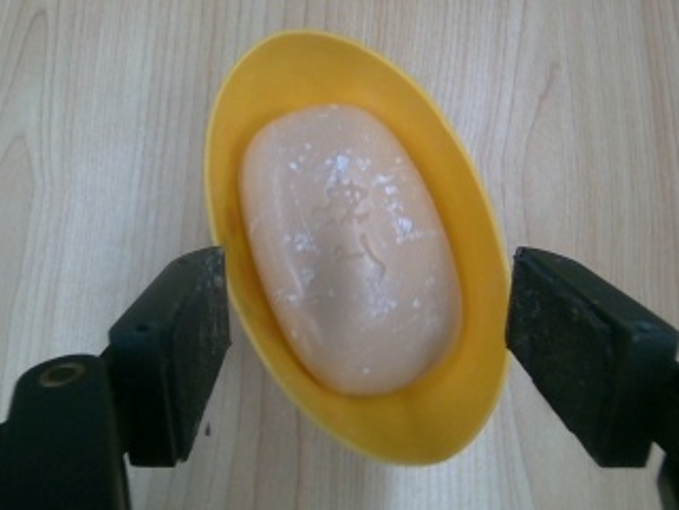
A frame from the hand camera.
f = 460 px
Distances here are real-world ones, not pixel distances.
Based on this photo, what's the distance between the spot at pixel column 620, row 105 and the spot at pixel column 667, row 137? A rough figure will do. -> My estimate is 1 inch.
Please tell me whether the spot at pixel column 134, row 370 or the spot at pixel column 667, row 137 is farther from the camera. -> The spot at pixel column 667, row 137 is farther.
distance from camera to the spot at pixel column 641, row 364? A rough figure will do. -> Approximately 3 inches.
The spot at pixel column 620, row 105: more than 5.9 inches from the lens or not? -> Yes
